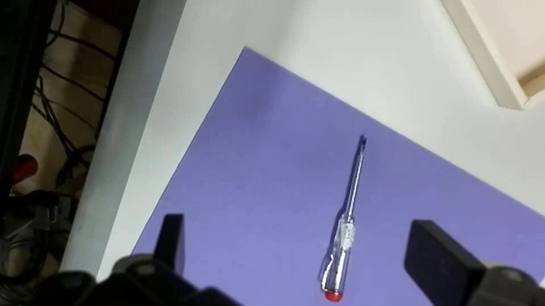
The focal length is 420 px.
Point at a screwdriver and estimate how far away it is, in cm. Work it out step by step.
Position in the image: (344, 234)
Edge pixels: (328, 300), (361, 135)
Apparent span = √((361 − 328)² + (300 − 135)²) = 168 px
Physical span ≈ 14.3 cm
Distance from the camera = focal length × physical span / apparent span = 420 × 14.3 / 168 = 35.8 cm
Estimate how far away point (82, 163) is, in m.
1.082
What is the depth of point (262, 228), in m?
0.355
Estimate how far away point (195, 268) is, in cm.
36.3
